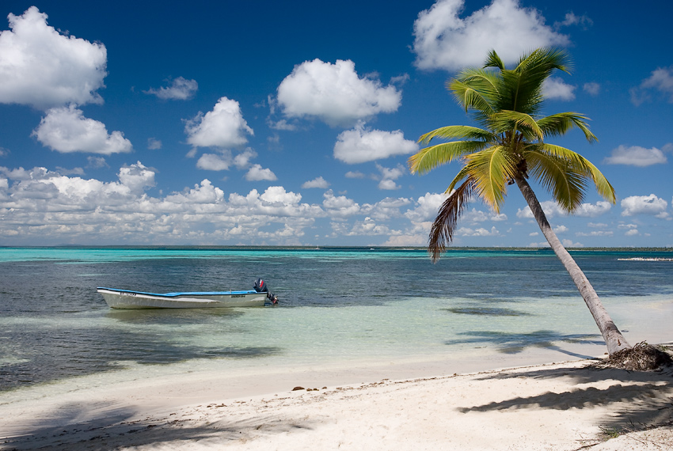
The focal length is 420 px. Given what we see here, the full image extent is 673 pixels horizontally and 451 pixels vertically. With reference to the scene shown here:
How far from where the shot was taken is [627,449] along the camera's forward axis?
14.4 feet

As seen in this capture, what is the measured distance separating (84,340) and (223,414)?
32.4 feet

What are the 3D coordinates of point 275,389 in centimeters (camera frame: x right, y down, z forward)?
(-127, 345, 883)

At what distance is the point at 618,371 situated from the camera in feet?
24.2

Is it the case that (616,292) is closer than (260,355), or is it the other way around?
(260,355)

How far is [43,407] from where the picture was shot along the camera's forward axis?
782cm

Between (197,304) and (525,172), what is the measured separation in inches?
685

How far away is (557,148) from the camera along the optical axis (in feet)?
30.8

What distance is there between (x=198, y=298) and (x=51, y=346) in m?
8.94

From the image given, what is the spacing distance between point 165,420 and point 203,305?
52.1ft

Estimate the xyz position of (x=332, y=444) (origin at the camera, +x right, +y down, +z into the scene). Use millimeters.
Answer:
(-44, 2681, 5148)

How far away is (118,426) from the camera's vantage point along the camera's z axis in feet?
21.4

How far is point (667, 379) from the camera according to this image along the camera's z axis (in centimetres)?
662

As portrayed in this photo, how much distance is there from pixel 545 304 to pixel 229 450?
77.4 ft

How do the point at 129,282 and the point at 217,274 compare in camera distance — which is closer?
the point at 129,282

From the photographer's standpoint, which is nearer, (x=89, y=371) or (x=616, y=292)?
(x=89, y=371)

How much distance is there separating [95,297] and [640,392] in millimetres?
27987

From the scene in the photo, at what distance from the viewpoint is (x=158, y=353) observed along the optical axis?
12.5 metres

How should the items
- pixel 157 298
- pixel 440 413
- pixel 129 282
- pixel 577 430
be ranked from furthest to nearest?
pixel 129 282 > pixel 157 298 > pixel 440 413 > pixel 577 430

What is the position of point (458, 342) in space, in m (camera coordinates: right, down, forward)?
(4.07, 3.89, 13.99)

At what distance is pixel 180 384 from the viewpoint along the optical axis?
9.34 m

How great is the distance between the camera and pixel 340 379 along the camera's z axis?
31.6ft

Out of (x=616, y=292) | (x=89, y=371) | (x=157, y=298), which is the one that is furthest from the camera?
(x=616, y=292)
